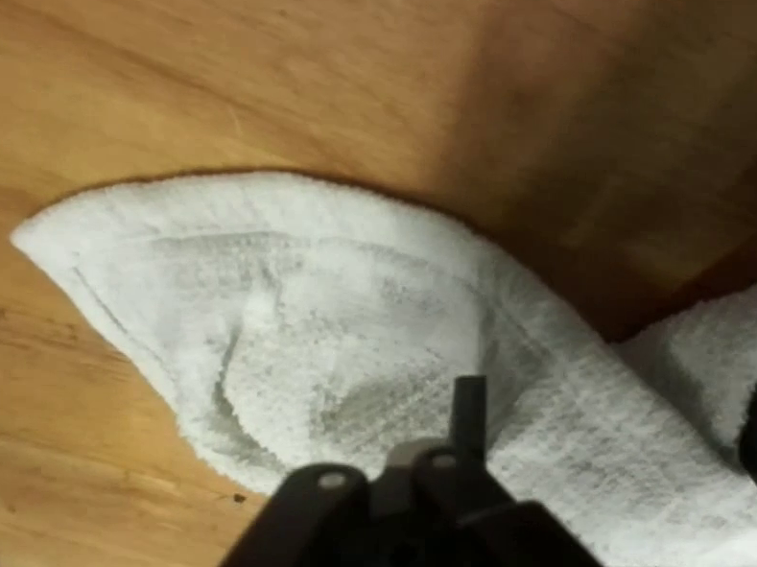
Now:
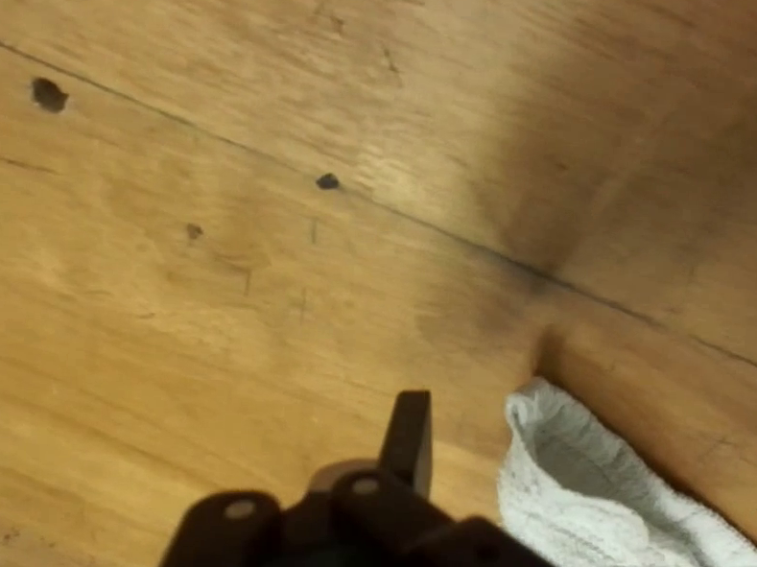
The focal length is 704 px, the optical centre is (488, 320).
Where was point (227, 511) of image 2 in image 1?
on the gripper
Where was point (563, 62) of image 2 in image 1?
out of view
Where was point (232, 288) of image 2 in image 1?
out of view
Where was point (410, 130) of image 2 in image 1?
out of view
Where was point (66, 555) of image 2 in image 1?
[27, 330]
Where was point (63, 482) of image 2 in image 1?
[7, 170]
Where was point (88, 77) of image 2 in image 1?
out of view
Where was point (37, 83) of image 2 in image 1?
out of view
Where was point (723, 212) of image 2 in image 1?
out of view
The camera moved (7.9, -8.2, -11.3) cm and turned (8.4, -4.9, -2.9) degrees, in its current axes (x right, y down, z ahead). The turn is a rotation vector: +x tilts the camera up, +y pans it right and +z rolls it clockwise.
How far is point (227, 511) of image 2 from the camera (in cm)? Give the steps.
In image 1: it moves with the camera, so can't triangulate
Estimated depth: about 10.5 cm
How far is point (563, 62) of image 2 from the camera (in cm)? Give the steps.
In image 1: out of view, so can't triangulate
Estimated depth: about 15.1 cm
